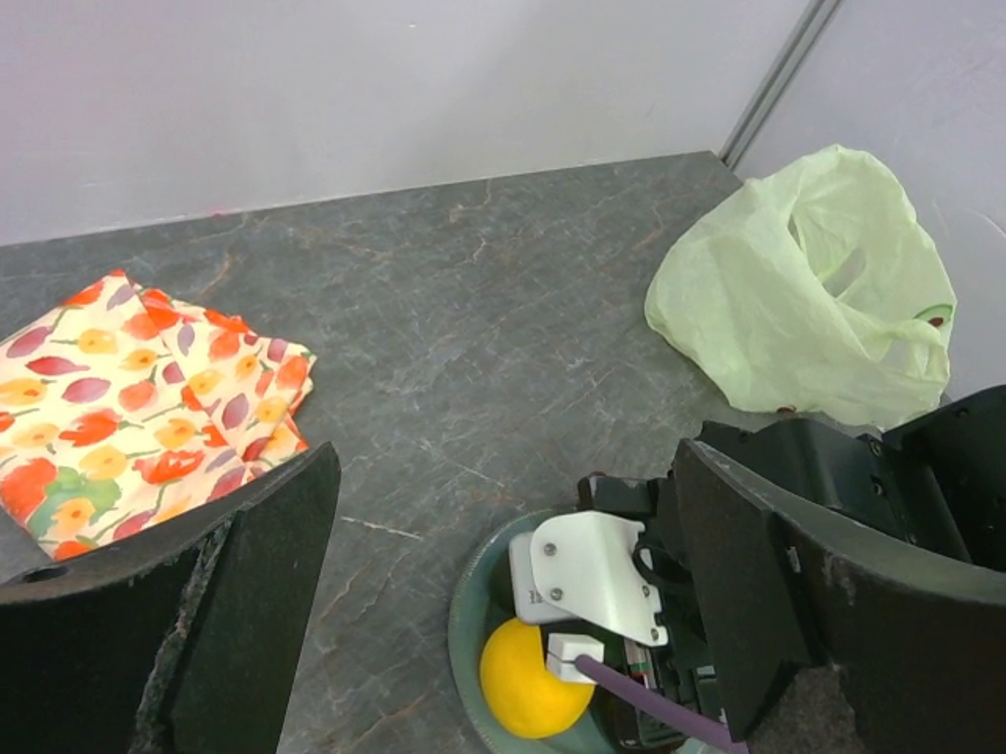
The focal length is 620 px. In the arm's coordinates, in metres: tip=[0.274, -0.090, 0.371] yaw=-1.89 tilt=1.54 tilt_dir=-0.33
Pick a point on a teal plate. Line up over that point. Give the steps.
Teal plate: at (477, 616)
Spot straight below the gripper: (396, 713)
Offset right in the picture ≈ 0.052 m
Offset up in the picture ≈ 0.066 m
Picture right, in the arm's axes = (cos(yaw), sin(yaw)) = (cos(-1.89), sin(-1.89)) = (-0.314, -0.949)
Picture up, in the arm's axes = (-sin(yaw), cos(yaw)) = (0.949, -0.314)
Move = offset right × picture right + offset up × picture up = 0.052 × (-0.314, -0.949) + 0.066 × (0.949, -0.314) = (0.046, -0.070) m
New position = tip + move = (0.274, -0.090) + (0.046, -0.070) = (0.320, -0.160) m
Distance to move = √(0.046² + (-0.070)²) = 0.084 m
Lined up already (within 0.02 m)? 0.084 ≥ 0.02, so no
